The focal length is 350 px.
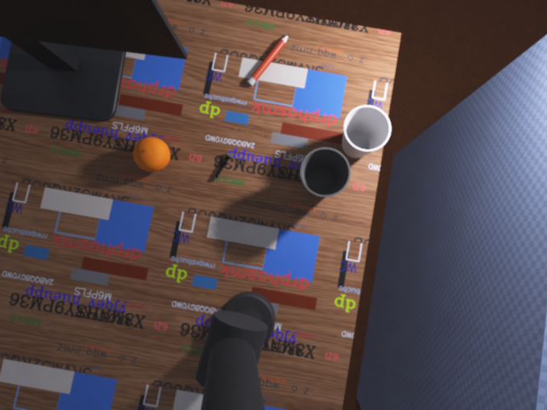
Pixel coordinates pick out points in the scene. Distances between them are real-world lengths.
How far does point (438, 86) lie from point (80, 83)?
1.505 meters

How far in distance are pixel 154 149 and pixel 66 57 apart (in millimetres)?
243

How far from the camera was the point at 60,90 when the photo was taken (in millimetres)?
708

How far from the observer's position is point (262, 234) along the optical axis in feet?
2.211

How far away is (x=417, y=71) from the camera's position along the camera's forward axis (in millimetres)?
1635

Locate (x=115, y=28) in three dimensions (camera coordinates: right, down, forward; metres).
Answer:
(-0.215, -0.244, 0.504)

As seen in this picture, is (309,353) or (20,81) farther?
(20,81)

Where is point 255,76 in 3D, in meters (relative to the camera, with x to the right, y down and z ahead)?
(-0.034, -0.248, 0.687)

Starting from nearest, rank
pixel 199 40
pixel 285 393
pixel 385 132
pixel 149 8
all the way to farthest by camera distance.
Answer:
pixel 149 8 → pixel 385 132 → pixel 285 393 → pixel 199 40

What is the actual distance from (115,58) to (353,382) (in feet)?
4.906

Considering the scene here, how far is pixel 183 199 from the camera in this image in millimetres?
687

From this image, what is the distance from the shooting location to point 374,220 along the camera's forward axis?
158.6cm

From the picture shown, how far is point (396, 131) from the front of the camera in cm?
161.6

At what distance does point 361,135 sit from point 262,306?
0.369 metres

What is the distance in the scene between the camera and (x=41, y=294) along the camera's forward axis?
0.686 m

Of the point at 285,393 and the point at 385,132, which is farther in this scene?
the point at 285,393

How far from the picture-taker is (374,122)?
0.618 metres
